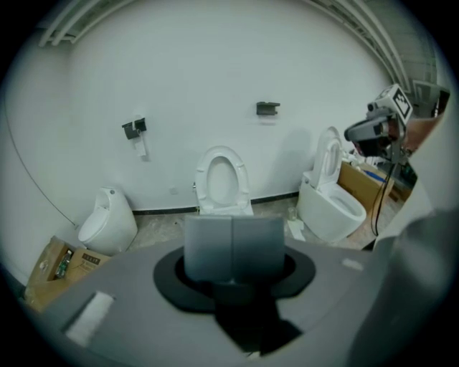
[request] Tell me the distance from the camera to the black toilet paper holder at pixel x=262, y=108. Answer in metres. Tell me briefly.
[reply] Depth: 0.740 meters.
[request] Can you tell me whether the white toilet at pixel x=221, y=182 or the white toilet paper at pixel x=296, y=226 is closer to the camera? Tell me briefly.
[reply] It's the white toilet.
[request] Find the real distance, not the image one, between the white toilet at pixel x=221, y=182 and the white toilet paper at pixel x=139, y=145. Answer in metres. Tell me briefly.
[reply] Just about 0.781 meters.
